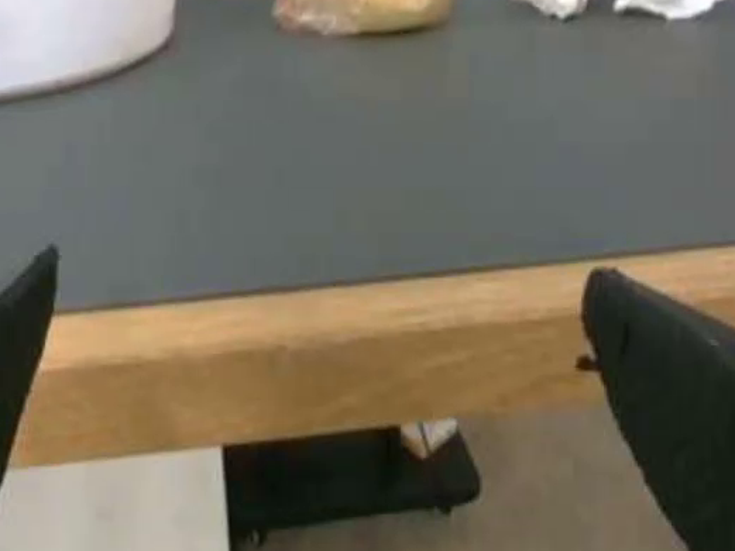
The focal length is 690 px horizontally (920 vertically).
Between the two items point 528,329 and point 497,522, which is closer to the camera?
point 528,329

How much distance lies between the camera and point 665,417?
0.113 meters

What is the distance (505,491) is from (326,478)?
340mm

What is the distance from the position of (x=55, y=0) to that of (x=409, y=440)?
1054mm

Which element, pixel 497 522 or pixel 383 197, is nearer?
pixel 383 197

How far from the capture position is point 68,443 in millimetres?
168

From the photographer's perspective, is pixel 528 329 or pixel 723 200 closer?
pixel 528 329

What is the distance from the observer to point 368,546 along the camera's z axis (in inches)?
47.26

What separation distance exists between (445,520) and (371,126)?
1.043m

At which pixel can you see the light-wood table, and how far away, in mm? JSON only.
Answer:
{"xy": [377, 336], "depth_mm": 185}

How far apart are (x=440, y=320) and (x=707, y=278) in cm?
7.7

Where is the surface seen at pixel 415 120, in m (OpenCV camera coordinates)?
(0.019, -0.049, 0.294)

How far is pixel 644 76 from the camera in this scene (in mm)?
340

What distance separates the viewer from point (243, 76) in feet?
1.135

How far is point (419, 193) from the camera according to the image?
239 mm

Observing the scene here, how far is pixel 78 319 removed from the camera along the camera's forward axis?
0.176 meters

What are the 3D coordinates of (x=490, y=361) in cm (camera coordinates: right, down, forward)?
(3.2, 1.7, 19.2)

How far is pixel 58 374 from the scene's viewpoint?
0.164 metres
